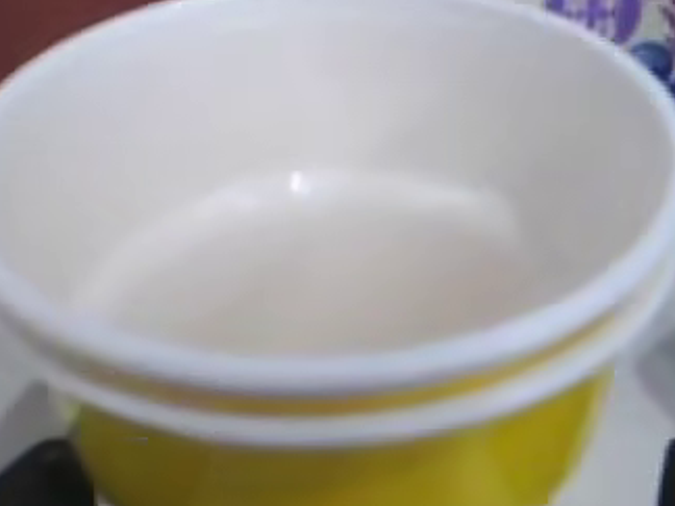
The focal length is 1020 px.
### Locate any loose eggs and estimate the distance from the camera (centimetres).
I can't see the loose eggs here.

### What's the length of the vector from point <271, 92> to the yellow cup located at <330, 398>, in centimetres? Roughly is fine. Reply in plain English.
About 6cm, straight-line.

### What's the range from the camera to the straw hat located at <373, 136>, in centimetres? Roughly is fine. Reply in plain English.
I don't see a straw hat.

